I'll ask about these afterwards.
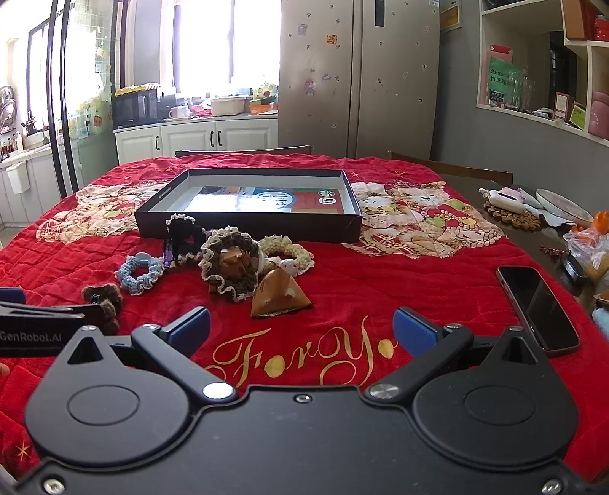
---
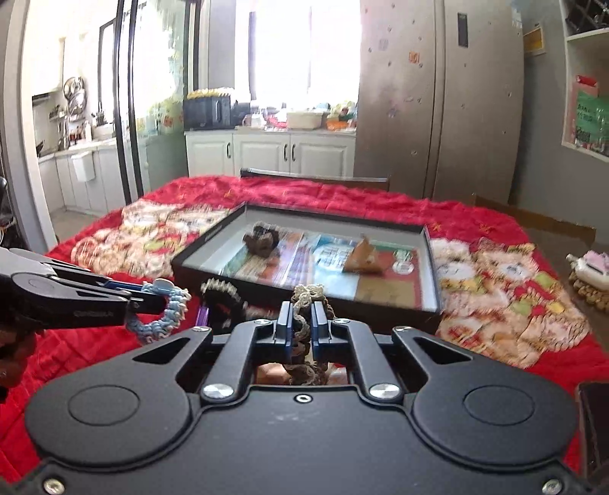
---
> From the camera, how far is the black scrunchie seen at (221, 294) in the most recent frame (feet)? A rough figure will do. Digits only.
1
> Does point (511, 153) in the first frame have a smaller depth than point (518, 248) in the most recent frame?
no
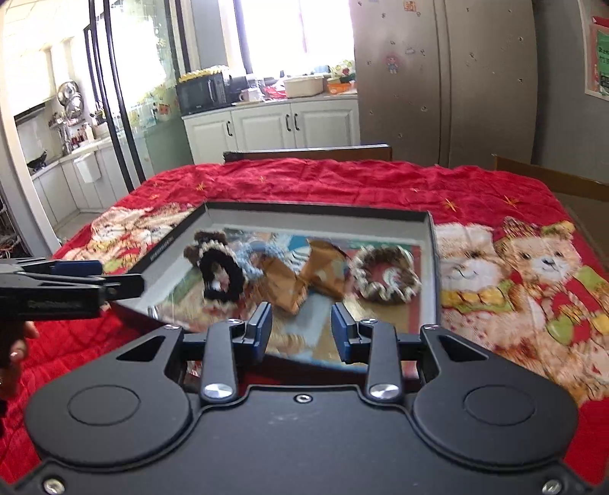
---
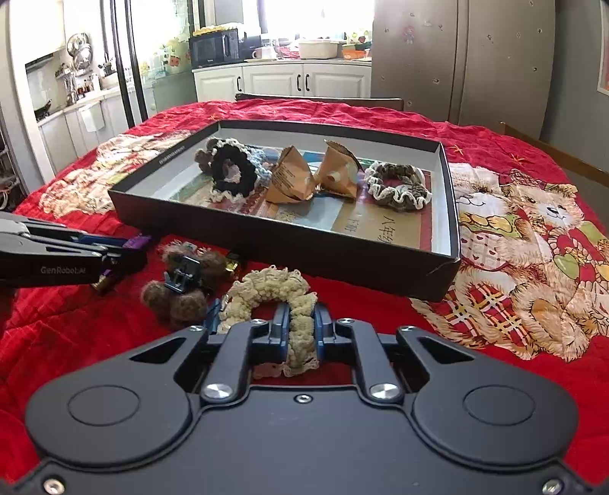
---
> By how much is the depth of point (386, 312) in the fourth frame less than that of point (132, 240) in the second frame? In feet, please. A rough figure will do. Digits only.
1
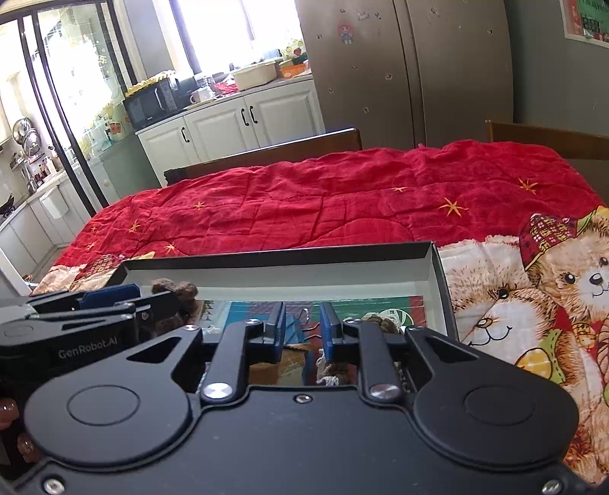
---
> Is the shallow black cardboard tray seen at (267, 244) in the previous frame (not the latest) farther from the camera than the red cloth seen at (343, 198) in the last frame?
no
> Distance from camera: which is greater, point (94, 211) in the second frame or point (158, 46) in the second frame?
point (94, 211) in the second frame
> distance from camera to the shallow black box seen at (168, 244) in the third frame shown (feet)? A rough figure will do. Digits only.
1
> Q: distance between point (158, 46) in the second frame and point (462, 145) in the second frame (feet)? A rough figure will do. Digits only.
8
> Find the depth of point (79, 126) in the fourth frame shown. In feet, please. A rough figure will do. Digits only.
8
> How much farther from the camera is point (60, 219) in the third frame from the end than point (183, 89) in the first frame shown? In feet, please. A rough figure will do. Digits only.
2
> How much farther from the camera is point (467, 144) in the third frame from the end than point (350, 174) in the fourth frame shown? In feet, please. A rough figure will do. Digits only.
3
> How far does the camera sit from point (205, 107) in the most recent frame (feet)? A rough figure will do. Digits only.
5
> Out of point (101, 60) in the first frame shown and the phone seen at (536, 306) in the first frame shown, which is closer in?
phone seen at (536, 306) in the first frame shown
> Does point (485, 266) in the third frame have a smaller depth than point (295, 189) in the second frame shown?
yes
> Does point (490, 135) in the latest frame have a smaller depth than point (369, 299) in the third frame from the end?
no
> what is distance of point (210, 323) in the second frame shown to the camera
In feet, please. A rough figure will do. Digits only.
1
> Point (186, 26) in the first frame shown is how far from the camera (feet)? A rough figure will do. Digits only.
6
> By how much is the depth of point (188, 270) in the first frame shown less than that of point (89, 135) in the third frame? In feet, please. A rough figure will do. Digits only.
8
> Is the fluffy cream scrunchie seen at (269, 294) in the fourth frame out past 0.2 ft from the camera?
yes
